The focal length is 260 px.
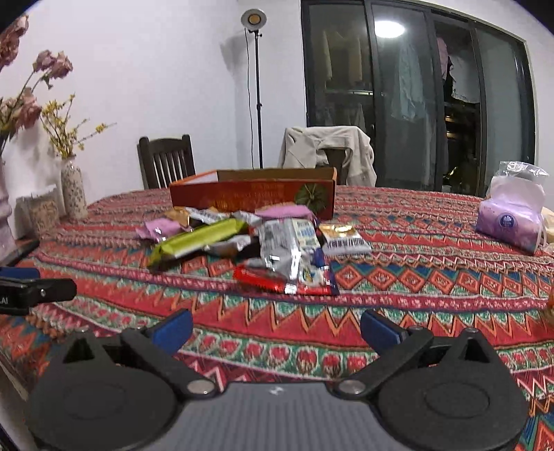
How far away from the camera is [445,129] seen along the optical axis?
162.4 cm

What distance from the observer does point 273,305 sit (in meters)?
0.22

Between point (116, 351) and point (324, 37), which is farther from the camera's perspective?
point (324, 37)

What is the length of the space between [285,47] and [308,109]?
57.8 cm

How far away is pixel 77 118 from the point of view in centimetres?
58.4

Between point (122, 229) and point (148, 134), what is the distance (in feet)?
2.55

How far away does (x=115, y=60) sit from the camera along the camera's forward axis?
65.6 cm

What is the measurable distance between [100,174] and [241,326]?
906 millimetres

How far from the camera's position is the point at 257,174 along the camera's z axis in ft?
2.11

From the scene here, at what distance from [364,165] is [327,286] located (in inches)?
46.94

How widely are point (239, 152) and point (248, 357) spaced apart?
6.803 ft

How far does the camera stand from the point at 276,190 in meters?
0.43

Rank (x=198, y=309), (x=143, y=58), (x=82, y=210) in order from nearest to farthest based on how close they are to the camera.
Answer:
(x=198, y=309)
(x=82, y=210)
(x=143, y=58)

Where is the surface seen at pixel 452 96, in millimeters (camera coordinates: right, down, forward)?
(1921, -1686, 1961)

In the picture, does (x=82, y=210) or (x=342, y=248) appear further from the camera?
(x=82, y=210)

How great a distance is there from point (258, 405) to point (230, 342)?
133 mm

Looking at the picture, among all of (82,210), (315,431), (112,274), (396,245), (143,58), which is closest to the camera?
(315,431)

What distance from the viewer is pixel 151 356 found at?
0.07 meters

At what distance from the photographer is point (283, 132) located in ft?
6.13

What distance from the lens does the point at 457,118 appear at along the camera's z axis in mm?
2433

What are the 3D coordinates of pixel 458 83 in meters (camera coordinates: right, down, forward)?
(1.973, -1.820, 1.836)

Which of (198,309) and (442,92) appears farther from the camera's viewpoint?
(442,92)

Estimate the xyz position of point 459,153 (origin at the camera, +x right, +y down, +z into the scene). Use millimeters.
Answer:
(2469, -1310, 2670)
